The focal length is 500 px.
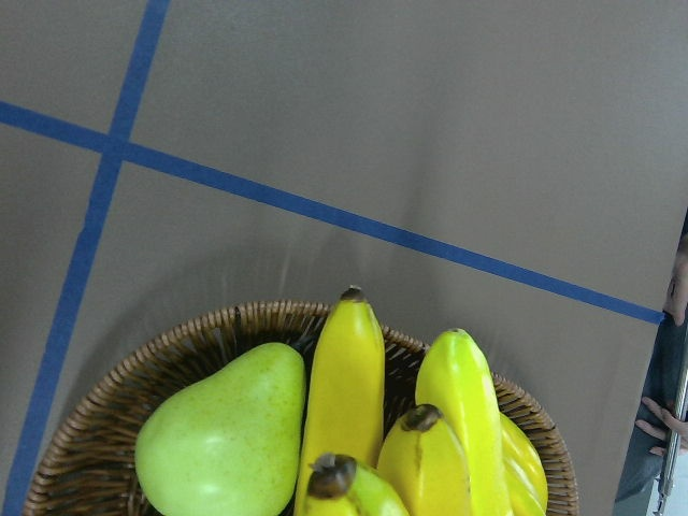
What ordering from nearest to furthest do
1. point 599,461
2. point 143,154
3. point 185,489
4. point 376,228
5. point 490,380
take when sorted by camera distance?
point 185,489
point 490,380
point 143,154
point 376,228
point 599,461

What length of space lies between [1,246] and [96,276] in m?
0.04

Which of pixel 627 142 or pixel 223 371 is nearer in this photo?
pixel 223 371

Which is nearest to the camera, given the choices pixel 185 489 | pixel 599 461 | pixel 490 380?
pixel 185 489

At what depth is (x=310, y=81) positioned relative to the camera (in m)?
0.29

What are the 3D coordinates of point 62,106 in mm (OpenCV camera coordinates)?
(-141, -75, 247)

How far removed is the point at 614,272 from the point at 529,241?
0.266 feet

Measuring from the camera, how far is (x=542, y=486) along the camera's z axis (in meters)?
0.30

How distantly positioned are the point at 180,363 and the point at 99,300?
0.181 feet

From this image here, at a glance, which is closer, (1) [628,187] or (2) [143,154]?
(2) [143,154]

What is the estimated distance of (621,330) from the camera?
375 mm

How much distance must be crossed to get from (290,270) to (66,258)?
0.383ft

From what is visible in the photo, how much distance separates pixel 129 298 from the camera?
0.861 feet

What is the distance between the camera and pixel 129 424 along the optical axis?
0.25 metres

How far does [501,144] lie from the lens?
33.1 centimetres

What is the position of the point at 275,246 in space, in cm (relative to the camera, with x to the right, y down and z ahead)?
(-4.0, -0.5, 28.6)

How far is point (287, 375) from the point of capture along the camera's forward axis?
0.24 m

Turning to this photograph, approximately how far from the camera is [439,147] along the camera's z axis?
0.32 m

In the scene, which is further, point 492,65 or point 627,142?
point 627,142

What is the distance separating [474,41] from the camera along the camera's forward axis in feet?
1.05

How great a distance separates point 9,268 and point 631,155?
407 mm

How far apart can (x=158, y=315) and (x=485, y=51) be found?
0.26 m

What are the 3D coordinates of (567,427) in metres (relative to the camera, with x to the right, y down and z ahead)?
(0.164, 0.126, 0.364)
